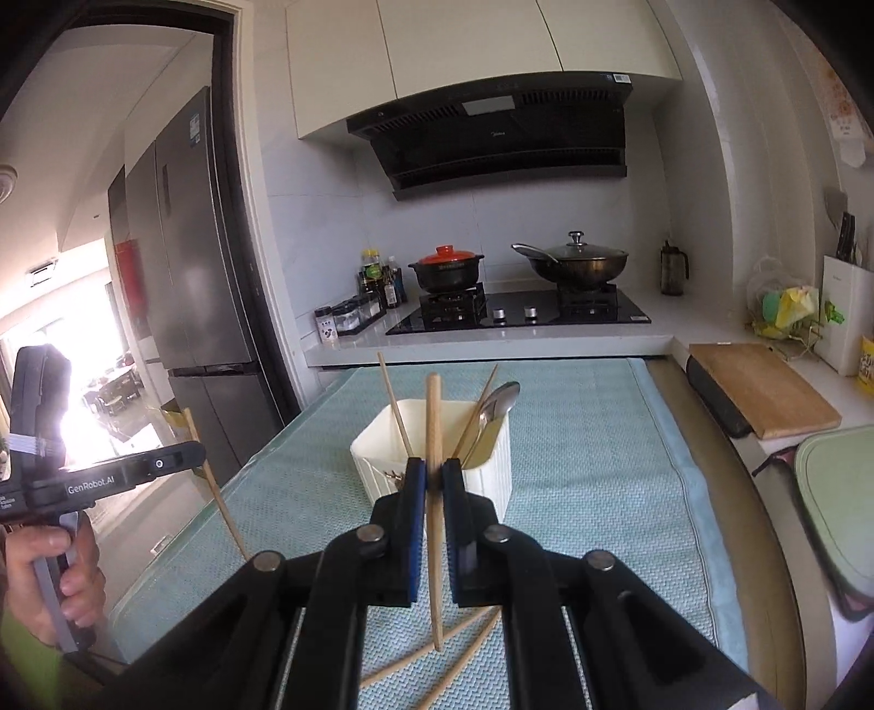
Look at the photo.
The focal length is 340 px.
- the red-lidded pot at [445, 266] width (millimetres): 209
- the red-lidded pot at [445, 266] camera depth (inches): 39.3
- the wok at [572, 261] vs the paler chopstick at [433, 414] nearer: paler chopstick
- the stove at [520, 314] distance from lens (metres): 0.958
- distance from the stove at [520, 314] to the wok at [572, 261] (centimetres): 22.7
